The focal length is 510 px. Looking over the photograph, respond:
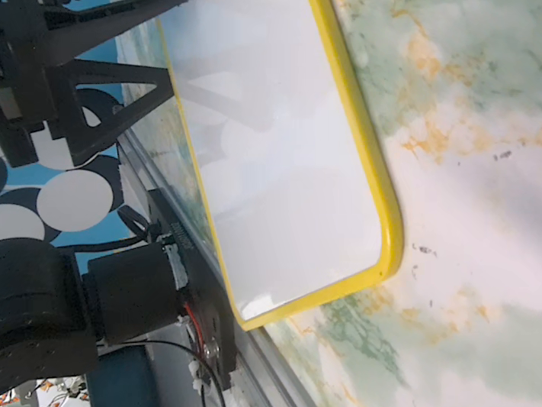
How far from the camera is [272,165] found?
22.9 centimetres

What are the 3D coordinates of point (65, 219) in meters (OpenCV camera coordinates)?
(-0.226, 0.013, 0.693)

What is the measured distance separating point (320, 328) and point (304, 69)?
102 mm

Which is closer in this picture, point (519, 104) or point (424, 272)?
point (519, 104)

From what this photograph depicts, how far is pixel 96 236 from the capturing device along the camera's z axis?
0.717 metres

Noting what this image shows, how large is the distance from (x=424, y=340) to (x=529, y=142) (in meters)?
0.075

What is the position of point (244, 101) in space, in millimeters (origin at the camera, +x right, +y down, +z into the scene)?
(-9, -44, 244)

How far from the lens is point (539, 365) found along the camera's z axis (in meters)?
0.113

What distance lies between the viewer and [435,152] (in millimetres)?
132

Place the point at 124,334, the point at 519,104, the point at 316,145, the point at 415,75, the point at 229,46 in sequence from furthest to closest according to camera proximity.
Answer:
the point at 124,334 → the point at 229,46 → the point at 316,145 → the point at 415,75 → the point at 519,104

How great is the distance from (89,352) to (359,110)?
307mm

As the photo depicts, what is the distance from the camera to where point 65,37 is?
26.7 cm

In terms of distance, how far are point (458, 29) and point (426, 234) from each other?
0.183ft

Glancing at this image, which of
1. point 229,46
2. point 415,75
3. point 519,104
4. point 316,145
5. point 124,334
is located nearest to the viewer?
point 519,104

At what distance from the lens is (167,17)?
0.339 meters

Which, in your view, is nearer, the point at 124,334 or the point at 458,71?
the point at 458,71

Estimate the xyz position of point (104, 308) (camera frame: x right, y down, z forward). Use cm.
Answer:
(-10.7, 6.5, 40.9)

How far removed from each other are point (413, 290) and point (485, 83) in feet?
0.222

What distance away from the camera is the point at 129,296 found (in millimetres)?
411

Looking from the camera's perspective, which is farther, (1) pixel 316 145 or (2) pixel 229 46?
(2) pixel 229 46

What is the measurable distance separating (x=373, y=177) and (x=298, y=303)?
9.1 cm

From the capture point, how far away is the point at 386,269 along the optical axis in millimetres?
162

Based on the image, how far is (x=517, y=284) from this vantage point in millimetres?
114
